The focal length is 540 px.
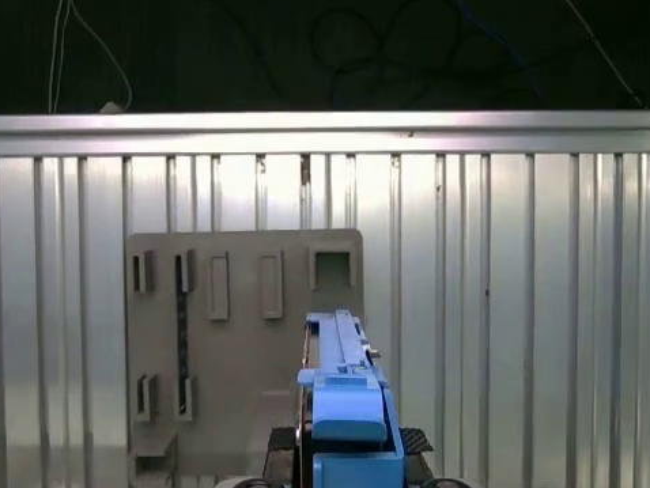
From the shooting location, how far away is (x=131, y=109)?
4.320 ft

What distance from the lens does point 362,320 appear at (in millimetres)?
479

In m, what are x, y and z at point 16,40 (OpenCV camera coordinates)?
(-0.765, -0.507, 1.305)

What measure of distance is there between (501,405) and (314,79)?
1.006 m

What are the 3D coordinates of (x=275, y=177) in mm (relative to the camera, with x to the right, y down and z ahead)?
(-44, -59, 480)

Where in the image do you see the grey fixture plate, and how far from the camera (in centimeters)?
(245, 322), 47.3 centimeters

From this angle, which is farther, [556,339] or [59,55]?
[59,55]

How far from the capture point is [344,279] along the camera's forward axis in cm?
47.4

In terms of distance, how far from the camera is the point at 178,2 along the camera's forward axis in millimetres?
1305

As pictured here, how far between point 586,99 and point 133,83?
43.61 inches

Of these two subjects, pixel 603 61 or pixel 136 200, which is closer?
pixel 136 200

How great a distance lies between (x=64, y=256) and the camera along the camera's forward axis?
47.8 centimetres

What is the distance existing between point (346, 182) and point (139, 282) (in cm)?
19.8

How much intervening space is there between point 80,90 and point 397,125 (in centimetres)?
110.2

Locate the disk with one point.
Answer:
[346, 409]

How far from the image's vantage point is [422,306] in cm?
48.7

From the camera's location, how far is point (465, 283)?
1.602 feet

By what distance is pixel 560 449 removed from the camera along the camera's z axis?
49.3cm
